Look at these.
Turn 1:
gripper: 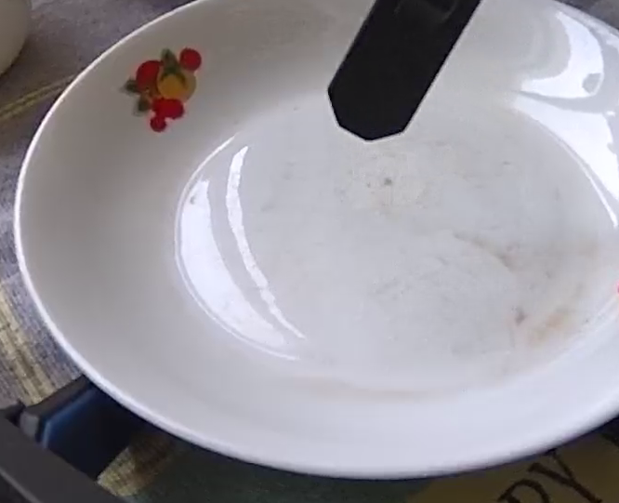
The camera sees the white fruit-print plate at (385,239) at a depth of 17.9 cm.
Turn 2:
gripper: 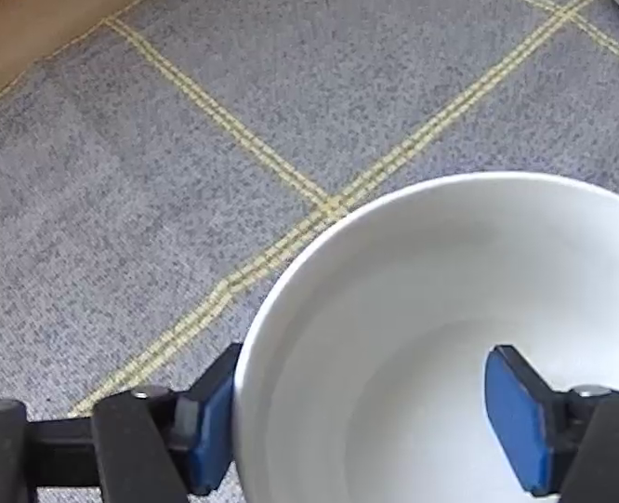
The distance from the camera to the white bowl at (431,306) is 16.3 cm.
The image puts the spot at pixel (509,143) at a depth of 25.6 cm.
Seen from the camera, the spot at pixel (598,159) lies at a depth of 24.7 cm.
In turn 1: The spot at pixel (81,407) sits 11.5 cm from the camera.
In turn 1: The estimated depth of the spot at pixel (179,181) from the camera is 19.0 cm.
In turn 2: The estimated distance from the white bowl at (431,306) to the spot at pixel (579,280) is 3.6 cm.
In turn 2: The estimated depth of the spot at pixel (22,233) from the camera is 25.2 cm.
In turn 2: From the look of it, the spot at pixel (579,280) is 15.6 cm from the camera.
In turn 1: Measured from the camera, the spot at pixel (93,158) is 17.7 cm away.
